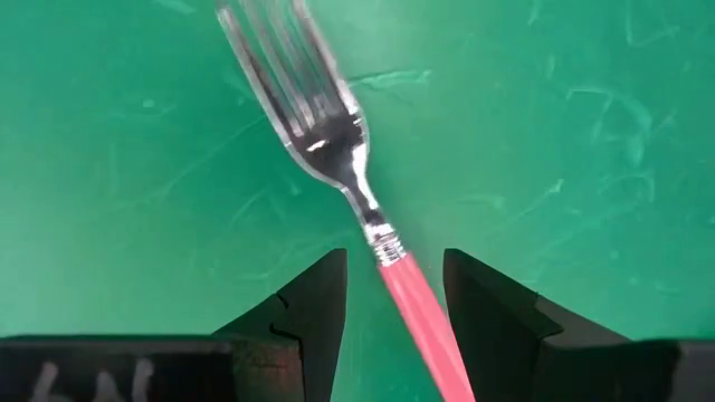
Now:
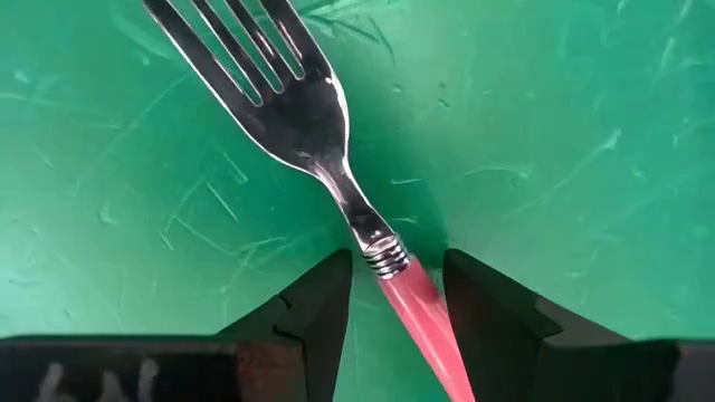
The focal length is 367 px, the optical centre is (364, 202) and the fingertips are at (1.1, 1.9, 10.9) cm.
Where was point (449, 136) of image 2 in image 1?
[446, 174]
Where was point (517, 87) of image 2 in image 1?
[495, 142]
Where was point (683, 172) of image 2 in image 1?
[604, 212]
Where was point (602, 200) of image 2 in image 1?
[549, 228]
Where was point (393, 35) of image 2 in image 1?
[416, 100]
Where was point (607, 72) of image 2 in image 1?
[556, 139]
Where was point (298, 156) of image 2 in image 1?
[328, 172]
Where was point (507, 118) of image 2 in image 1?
[488, 164]
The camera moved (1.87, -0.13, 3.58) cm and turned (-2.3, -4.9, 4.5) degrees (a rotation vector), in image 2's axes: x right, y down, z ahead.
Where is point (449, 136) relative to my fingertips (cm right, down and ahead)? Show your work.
In image 1: (446, 174)
Lens distortion: small
With the camera's turn undone = (446, 174) rotated by (2.3, 4.9, -4.5) degrees = (477, 151)
Shift in x = 477 - 449 = 28 px
Pixels from centre = 477 - 364 = 113 px
Depth = (focal length · move right - pixels from centre · move ahead) / shift = (367 · 1.87 - 113 · 3.58) / 28 = (686.29 - 404.54) / 28 = 281.75 / 28 = 10.1 cm
Right of the camera = (x - centre x) · depth / focal length = (449 - 364) · 10.1 / 367 = 2.3 cm
Down from the camera = (y - centre y) · depth / focal length = (136 - 202) · 10.1 / 367 = -1.8 cm
Offset = (right, down, depth) - fingertips = (2.3, -1.8, 10.1) - (1.1, 1.9, 10.9) = (1.2, -3.7, -0.8) cm
Between the fingers? no
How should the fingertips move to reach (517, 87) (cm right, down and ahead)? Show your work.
In image 1: (495, 142)
Lens distortion: small
With the camera's turn undone = (495, 142) rotated by (2.3, 4.9, -4.5) degrees = (527, 113)
Shift in y = 113 - 87 = 26 px
Pixels from centre = 113 - 202 = -89 px
Depth = (focal length · move down - pixels from centre · move ahead) / shift = (367 · (-0.13) - (-89) · 3.58) / 26 = (-47.71 - (-318.62)) / 26 = 270.91 / 26 = 10.4 cm
Right of the camera = (x - centre x) · depth / focal length = (517 - 364) · 10.4 / 367 = 4.3 cm
Down from the camera = (y - centre y) · depth / focal length = (87 - 202) · 10.4 / 367 = -3.3 cm
Offset = (right, down, depth) - fingertips = (4.3, -3.3, 10.4) - (1.1, 1.9, 10.9) = (3.2, -5.2, -0.5) cm
Between the fingers? no
